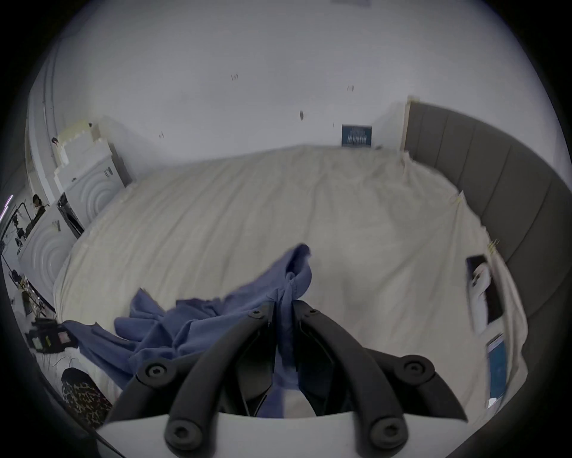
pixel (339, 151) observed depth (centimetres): 89.1
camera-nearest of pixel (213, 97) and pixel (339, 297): pixel (339, 297)
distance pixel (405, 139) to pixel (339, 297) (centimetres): 96.3
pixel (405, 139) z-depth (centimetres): 72.4
